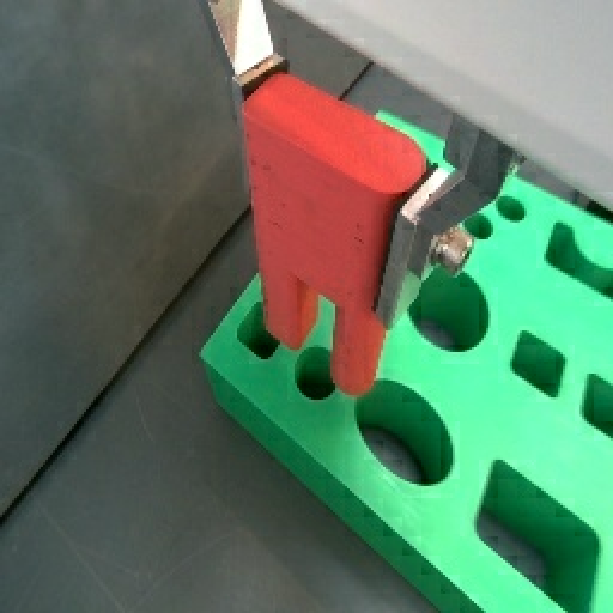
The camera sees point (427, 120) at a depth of 40.6cm.
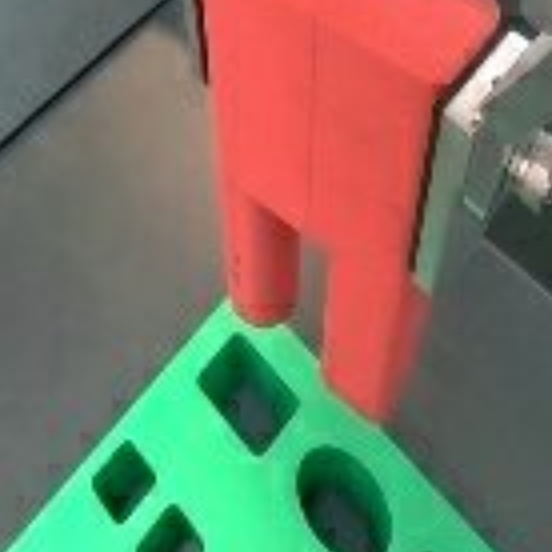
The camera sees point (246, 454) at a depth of 33.6cm.
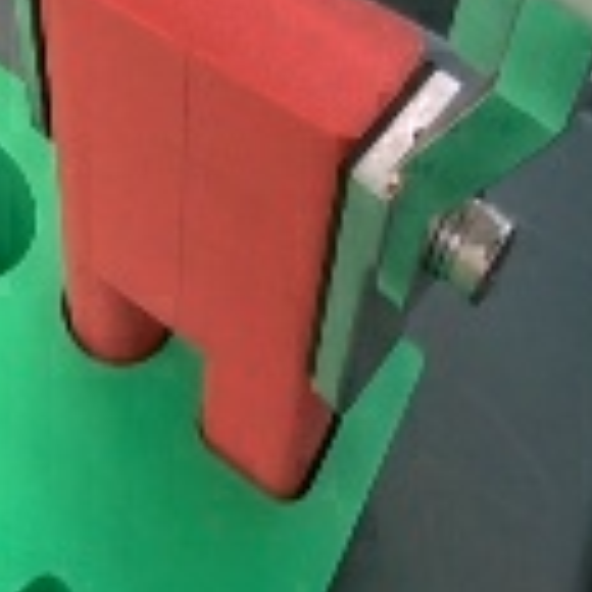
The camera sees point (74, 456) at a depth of 16.0cm.
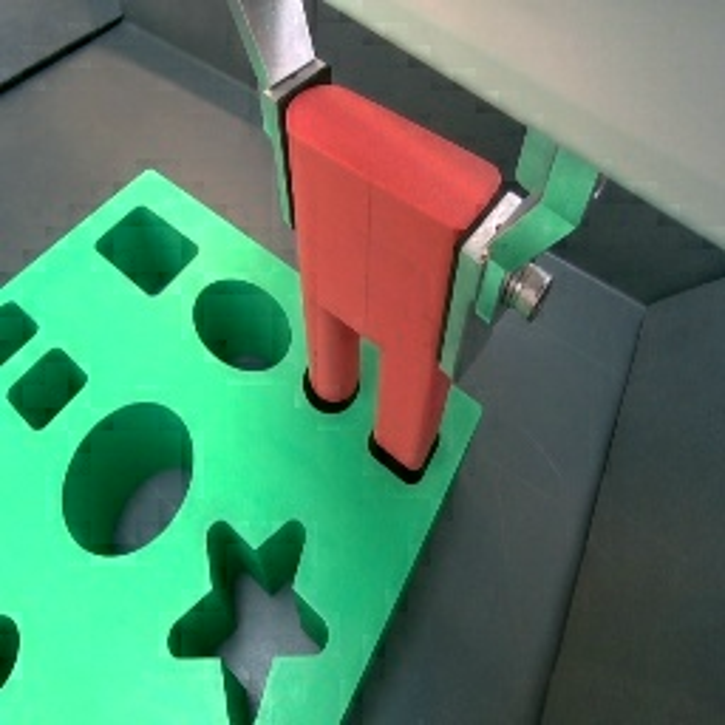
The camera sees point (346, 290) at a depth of 14.5cm.
